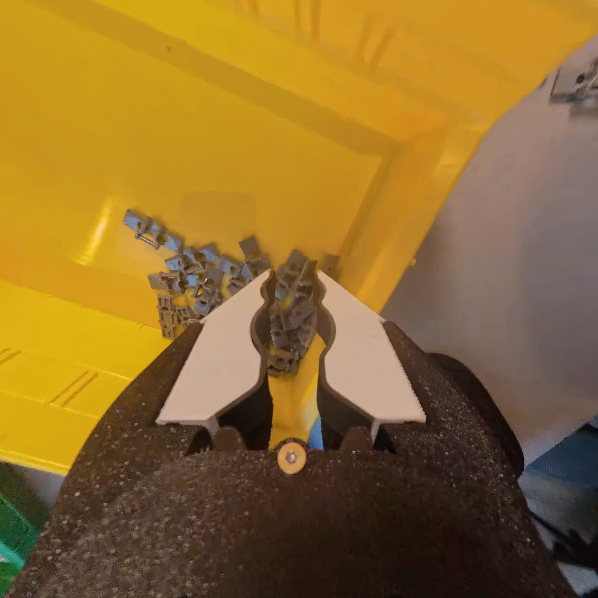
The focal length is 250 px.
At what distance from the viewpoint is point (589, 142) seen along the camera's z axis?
0.464 feet

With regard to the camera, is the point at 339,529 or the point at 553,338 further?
the point at 553,338

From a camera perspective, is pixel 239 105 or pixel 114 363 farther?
pixel 114 363

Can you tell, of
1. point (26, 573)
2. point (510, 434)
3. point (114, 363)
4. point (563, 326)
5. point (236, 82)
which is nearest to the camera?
point (26, 573)

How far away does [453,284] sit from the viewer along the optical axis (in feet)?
0.588

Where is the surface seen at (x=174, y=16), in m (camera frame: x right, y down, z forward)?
(-0.056, -0.127, 0.112)

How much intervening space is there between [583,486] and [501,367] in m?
0.353

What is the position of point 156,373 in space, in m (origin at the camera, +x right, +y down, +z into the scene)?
(-0.042, 0.022, 0.075)

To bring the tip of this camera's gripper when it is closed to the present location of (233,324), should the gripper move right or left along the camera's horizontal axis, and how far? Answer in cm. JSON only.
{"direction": "left", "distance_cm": 2.4}

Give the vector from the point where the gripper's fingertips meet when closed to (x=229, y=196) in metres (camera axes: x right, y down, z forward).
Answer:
(-0.044, -0.050, 0.006)

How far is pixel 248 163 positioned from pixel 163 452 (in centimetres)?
15.0

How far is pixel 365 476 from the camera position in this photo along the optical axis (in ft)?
0.161

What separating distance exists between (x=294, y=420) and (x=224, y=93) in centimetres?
20.4

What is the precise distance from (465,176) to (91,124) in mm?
223

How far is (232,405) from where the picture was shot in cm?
6.6

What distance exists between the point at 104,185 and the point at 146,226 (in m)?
0.036

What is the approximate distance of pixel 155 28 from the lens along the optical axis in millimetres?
127

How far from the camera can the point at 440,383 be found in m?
0.073

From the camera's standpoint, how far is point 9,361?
145 mm

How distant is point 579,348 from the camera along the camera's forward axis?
0.194m

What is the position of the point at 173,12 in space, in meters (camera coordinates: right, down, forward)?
(-0.055, -0.125, 0.109)

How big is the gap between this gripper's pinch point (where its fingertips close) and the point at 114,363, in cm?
13.7

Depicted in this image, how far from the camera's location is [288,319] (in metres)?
0.186

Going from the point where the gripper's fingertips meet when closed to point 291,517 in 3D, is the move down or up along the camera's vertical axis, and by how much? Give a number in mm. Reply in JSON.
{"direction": "down", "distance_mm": 53}

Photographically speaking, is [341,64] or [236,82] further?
[236,82]

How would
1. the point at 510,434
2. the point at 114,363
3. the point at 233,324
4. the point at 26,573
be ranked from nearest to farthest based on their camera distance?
the point at 26,573
the point at 233,324
the point at 114,363
the point at 510,434

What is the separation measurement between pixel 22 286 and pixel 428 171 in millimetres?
280
